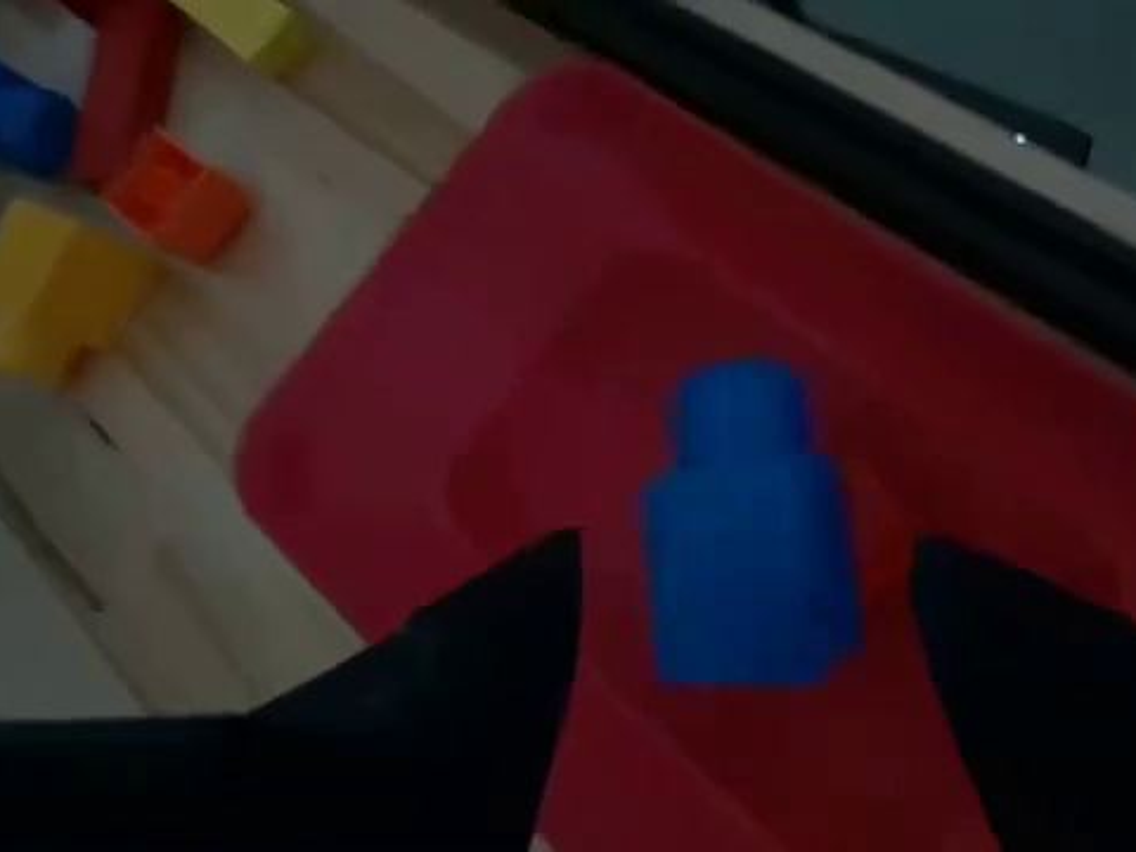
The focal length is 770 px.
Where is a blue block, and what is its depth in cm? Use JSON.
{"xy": [744, 526], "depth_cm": 13.1}
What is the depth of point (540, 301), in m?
0.23
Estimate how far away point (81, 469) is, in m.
0.27
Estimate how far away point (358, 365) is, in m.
0.25
